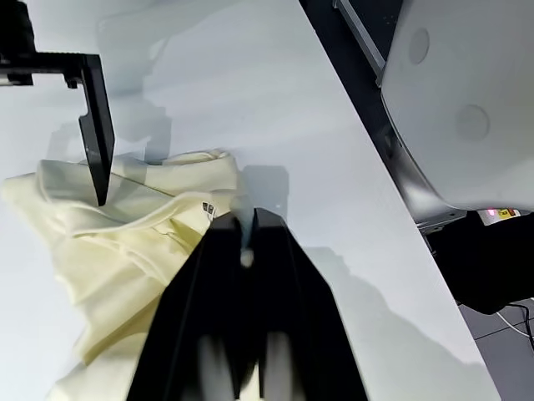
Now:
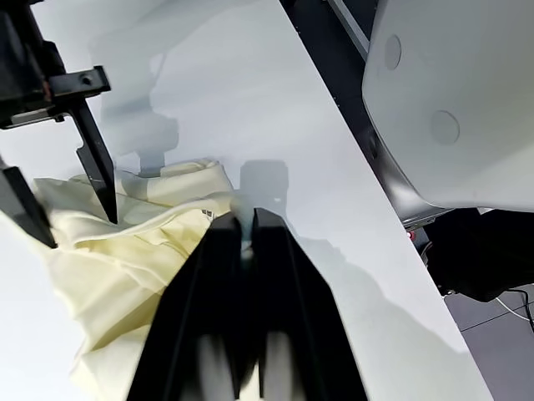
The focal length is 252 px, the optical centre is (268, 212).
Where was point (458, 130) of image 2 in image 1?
[487, 126]
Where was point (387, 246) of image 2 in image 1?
[401, 247]
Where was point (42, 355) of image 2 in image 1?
[35, 343]
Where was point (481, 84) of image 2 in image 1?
[515, 77]
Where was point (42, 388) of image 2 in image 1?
[33, 378]
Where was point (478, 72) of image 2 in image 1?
[513, 64]
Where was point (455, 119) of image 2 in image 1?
[484, 115]
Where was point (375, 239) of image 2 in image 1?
[389, 240]
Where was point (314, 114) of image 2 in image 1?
[329, 110]
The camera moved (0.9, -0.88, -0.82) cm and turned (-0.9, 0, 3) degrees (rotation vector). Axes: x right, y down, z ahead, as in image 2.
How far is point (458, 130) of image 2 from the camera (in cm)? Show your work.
Same point in image 1: (487, 126)
Lens distortion: small
Without the rotation = (487, 126) rotated by (0.9, 0, -3) degrees = (483, 110)
Disparity in x = 483 − 458 = 25 px
Pixels from centre = 483 − 268 = 215 px
Depth = (focal length × move right − pixels from centre × move ahead) / disparity = (252 × 0.9 − 215 × (-0.82)) / 25 = (226.8 − (-176.3)) / 25 = 403.1 / 25 = 16.1 cm
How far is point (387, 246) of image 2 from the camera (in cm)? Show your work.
Same point in image 1: (401, 247)
Lens distortion: small
Without the rotation = (401, 247) rotated by (0.9, 0, -3) degrees = (402, 236)
Disparity in x = 402 − 387 = 15 px
Pixels from centre = 402 − 268 = 134 px
Depth = (focal length × move right − pixels from centre × move ahead) / disparity = (252 × 0.9 − 134 × (-0.82)) / 15 = (226.8 − (-109.88)) / 15 = 336.68 / 15 = 22.4 cm
